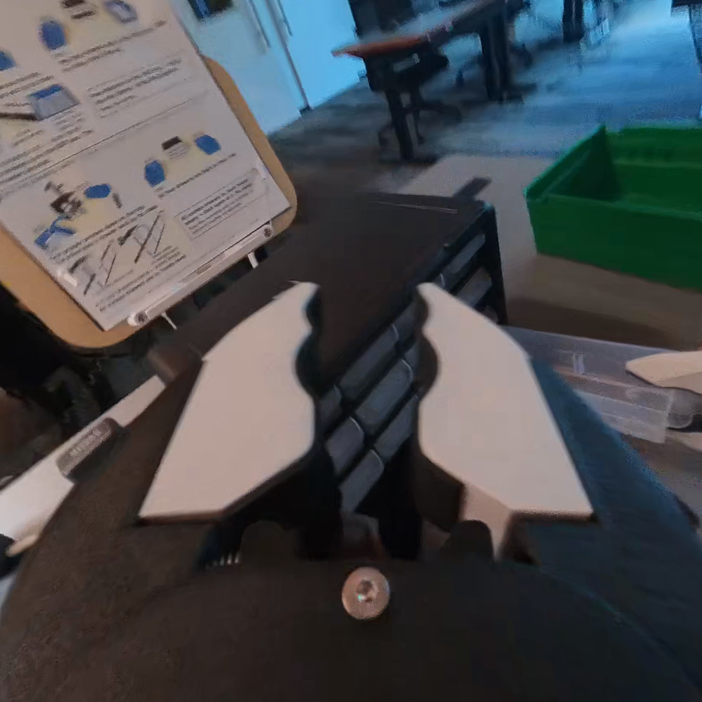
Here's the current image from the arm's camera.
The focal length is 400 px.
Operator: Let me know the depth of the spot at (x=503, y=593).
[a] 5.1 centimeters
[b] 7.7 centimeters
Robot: [a] 5.1 centimeters
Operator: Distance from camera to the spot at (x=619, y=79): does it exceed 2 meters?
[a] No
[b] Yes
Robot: [b] Yes
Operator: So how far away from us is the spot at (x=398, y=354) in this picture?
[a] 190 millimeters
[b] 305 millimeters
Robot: [b] 305 millimeters
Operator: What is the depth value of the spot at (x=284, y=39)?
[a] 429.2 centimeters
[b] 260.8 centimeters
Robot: [a] 429.2 centimeters
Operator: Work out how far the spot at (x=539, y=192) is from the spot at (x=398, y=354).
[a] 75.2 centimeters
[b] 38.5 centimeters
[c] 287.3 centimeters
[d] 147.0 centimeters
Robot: [b] 38.5 centimeters
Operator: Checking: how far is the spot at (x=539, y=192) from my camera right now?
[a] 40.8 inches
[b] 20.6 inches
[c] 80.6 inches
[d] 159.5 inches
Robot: [b] 20.6 inches
